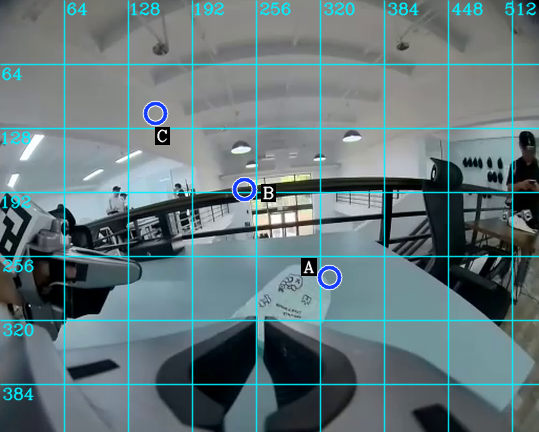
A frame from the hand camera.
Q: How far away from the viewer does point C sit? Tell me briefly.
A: 2.98 meters, roughly.
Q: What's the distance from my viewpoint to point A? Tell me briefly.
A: The depth is 0.40 meters.
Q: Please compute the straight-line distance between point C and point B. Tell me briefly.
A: 4.02 meters
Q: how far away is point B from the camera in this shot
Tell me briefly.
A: Its depth is about 0.86 meters.
